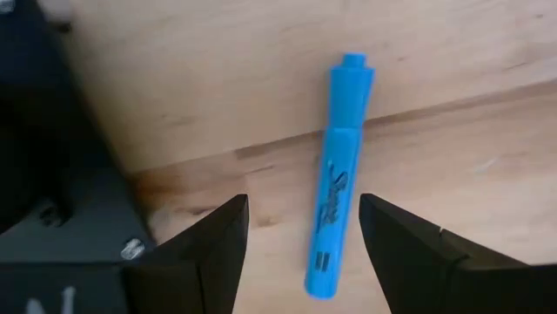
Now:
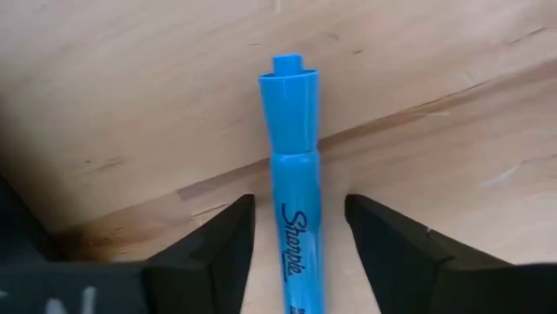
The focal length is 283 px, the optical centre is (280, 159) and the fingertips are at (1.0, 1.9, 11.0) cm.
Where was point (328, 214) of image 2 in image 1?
[359, 181]
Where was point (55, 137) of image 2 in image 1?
[141, 92]
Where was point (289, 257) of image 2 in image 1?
[327, 209]
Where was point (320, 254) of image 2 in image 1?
[349, 210]
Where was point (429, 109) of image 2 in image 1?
[440, 109]
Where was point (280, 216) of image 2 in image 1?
[327, 176]
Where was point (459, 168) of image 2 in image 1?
[455, 155]
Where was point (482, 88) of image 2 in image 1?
[481, 99]
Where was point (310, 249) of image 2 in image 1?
[345, 201]
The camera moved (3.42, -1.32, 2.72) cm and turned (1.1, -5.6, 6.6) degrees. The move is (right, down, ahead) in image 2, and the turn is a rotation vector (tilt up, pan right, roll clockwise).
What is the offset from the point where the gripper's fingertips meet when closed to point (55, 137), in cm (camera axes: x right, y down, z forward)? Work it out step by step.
In image 1: (141, 92)
Lens distortion: small
Corrected for the turn = (141, 92) rotated by (-1.1, 5.6, -6.6) degrees = (168, 115)
Disparity in x = 168 − 55 = 113 px
Pixels from centre = 168 − 280 = -112 px
Depth = (focal length × move right − pixels from centre × move ahead) / disparity = (283 × 3.42 − (-112) × 2.72) / 113 = (967.86 − (-304.64)) / 113 = 1272.5 / 113 = 11.3 cm
Right of the camera ≈ -9.2 cm
Down from the camera ≈ -0.9 cm
Offset = (right, down, depth) − fingertips = (-9.2, -0.9, 11.3) − (1.0, 1.9, 11.0) = (-10.2, -2.8, 0.3) cm
Between the fingers? no
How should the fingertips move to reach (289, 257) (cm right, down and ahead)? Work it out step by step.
In image 1: (327, 209)
Lens distortion: small
Corrected for the turn = (327, 209) rotated by (-1.1, 5.6, -6.6) degrees = (362, 208)
Disparity in x = 362 − 289 = 73 px
Pixels from centre = 362 − 280 = 82 px
Depth = (focal length × move right − pixels from centre × move ahead) / disparity = (283 × 3.42 − 82 × 2.72) / 73 = (967.86 − 223.04) / 73 = 744.82 / 73 = 10.2 cm
Right of the camera = (x − centre x) × depth / focal length = (289 − 280) × 10.2 / 283 = 0.3 cm
Down from the camera = (y − centre y) × depth / focal length = (257 − 159) × 10.2 / 283 = 3.5 cm
Offset = (right, down, depth) − fingertips = (0.3, 3.5, 10.2) − (1.0, 1.9, 11.0) = (-0.7, 1.6, -0.8) cm
Between the fingers? maybe
